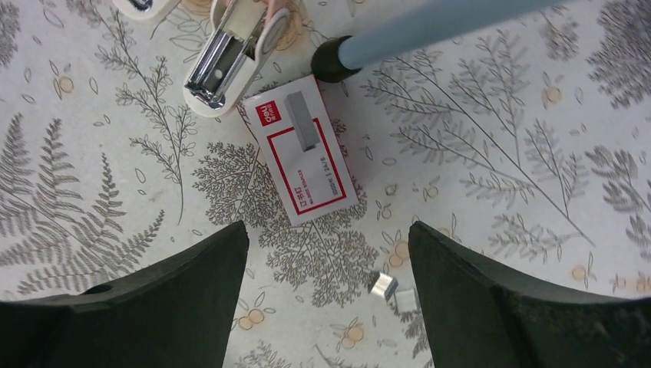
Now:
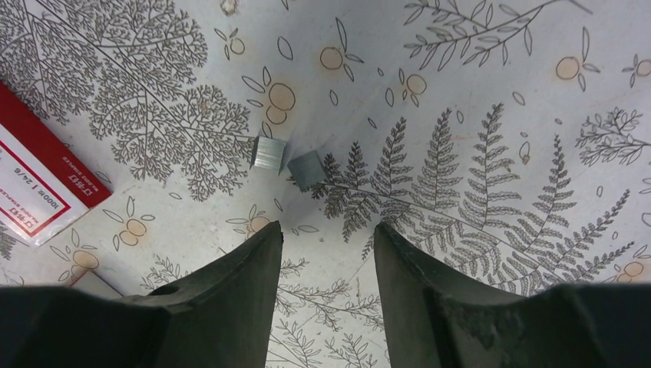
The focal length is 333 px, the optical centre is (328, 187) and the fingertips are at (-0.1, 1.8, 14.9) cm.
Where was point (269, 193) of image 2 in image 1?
[371, 312]
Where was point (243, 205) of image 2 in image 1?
[348, 316]
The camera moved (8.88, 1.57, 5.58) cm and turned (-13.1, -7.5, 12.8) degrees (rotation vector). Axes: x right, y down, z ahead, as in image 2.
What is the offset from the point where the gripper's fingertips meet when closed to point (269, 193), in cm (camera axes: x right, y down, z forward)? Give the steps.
In image 1: (371, 312)
Lens distortion: small
Without the rotation = (371, 312) rotated by (13.1, 7.5, -12.8) degrees = (431, 217)
Disparity in x = 431 − 269 = 162 px
Pixels from centre = 431 − 328 = 103 px
Depth = (focal length × move right − pixels from centre × move ahead) / disparity = (333 × 8.88 − 103 × 5.58) / 162 = (2957.04 − 574.74) / 162 = 2382.3 / 162 = 14.7 cm
Right of the camera = (x − centre x) × depth / focal length = (269 − 328) × 14.7 / 333 = -2.6 cm
Down from the camera = (y − centre y) × depth / focal length = (193 − 187) × 14.7 / 333 = 0.3 cm
From the fingertips = (right, down, depth) − fingertips = (-2.6, 0.3, 14.7) − (-0.1, 1.8, 14.9) = (-2.5, -1.5, -0.2) cm
Would the fingertips close on that exact spot? maybe
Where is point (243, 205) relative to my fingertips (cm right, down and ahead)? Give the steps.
In image 1: (348, 316)
Lens distortion: small
Without the rotation = (348, 316) rotated by (13.1, 7.5, -12.8) degrees = (409, 225)
Disparity in x = 409 − 243 = 166 px
Pixels from centre = 409 − 328 = 81 px
Depth = (focal length × move right − pixels from centre × move ahead) / disparity = (333 × 8.88 − 81 × 5.58) / 166 = (2957.04 − 451.98) / 166 = 2505.06 / 166 = 15.1 cm
Right of the camera = (x − centre x) × depth / focal length = (243 − 328) × 15.1 / 333 = -3.9 cm
Down from the camera = (y − centre y) × depth / focal length = (205 − 187) × 15.1 / 333 = 0.8 cm
From the fingertips = (right, down, depth) − fingertips = (-3.9, 0.8, 15.1) − (-0.1, 1.8, 14.9) = (-3.8, -1.0, 0.2) cm
Would the fingertips close on that exact spot? maybe
